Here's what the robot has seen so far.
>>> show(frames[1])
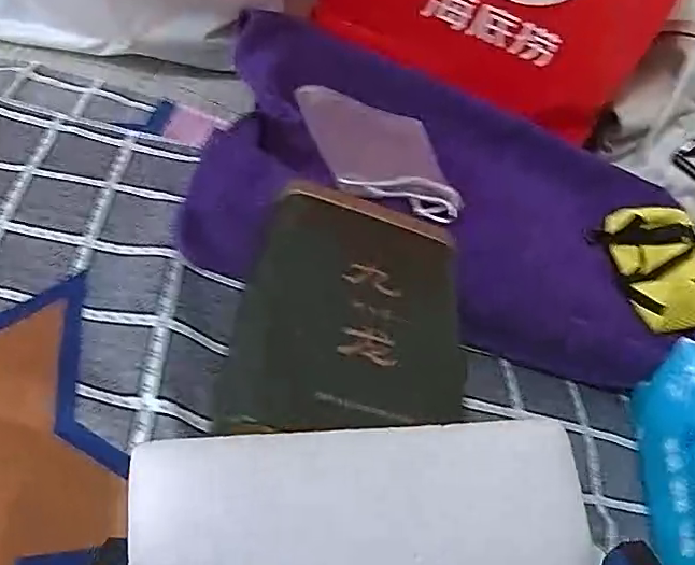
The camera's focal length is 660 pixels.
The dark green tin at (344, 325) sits 8.5 inches from the camera.
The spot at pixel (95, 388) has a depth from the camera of 9.2 inches.
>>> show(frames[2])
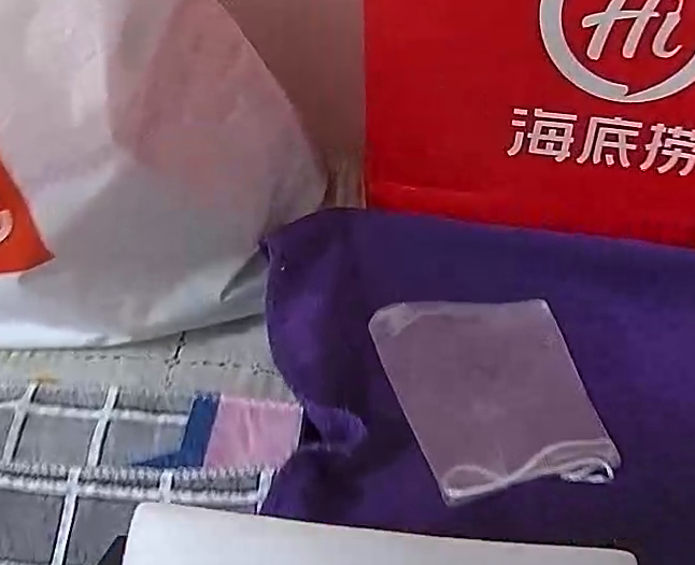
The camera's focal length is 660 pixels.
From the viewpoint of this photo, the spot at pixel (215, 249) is 11.0 inches away.
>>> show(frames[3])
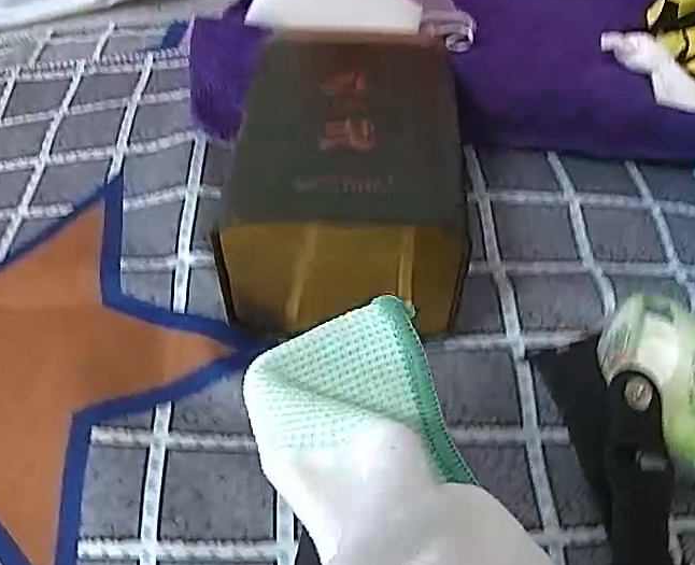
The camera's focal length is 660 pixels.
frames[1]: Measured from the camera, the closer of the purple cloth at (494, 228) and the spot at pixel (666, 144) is the purple cloth at (494, 228).
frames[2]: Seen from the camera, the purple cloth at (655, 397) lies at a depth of 11.3 inches.
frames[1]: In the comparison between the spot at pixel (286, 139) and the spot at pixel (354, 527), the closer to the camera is the spot at pixel (354, 527).
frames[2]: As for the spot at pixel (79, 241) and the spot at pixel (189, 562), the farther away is the spot at pixel (79, 241).
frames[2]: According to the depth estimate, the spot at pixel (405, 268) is 12.6 inches from the camera.
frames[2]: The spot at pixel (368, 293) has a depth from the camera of 12.3 inches.
